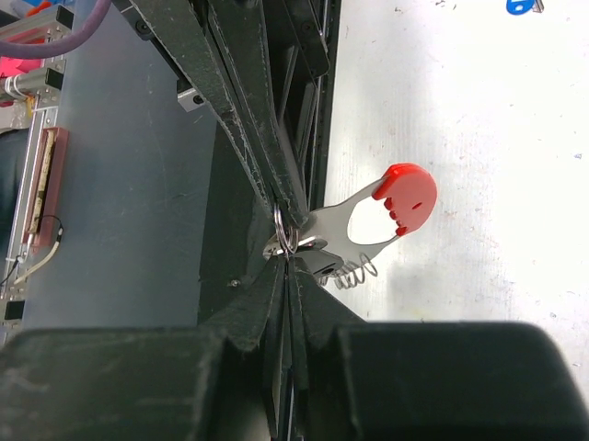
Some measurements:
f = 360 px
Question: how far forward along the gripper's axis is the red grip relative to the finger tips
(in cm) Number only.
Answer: 3.5

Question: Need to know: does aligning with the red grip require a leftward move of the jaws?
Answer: nope

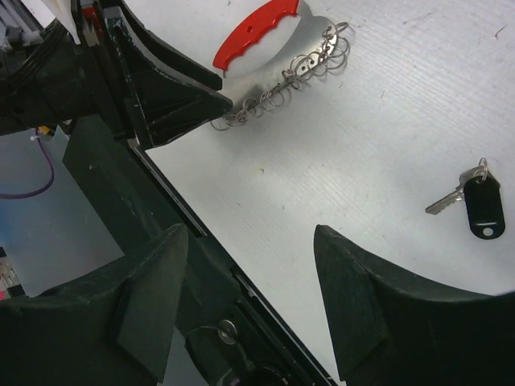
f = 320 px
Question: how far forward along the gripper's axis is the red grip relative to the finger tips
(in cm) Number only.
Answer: 25.9

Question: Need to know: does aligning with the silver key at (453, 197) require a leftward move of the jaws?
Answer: nope

